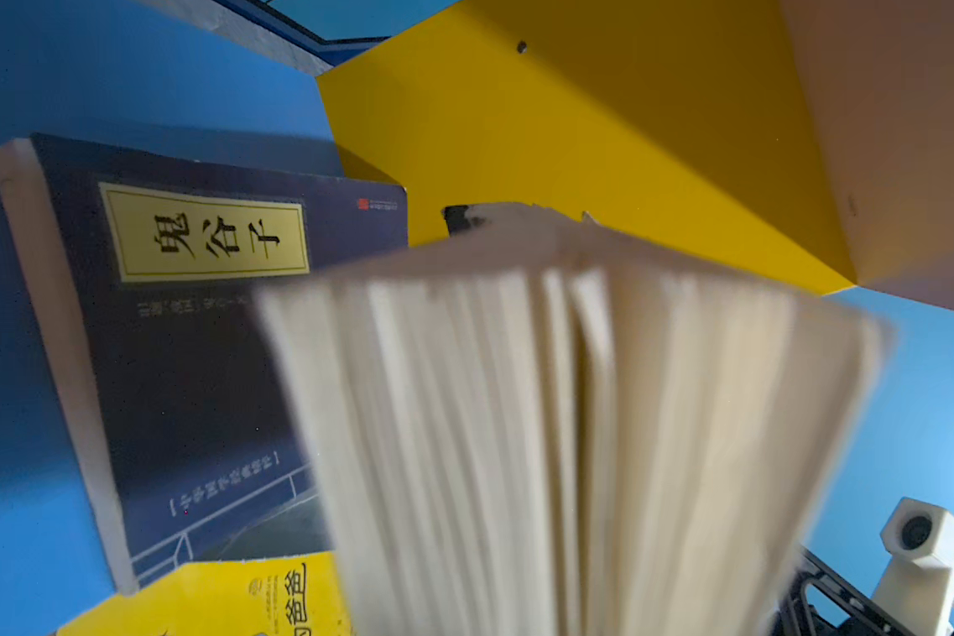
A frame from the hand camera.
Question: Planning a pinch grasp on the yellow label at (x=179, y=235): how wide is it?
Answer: 29 millimetres

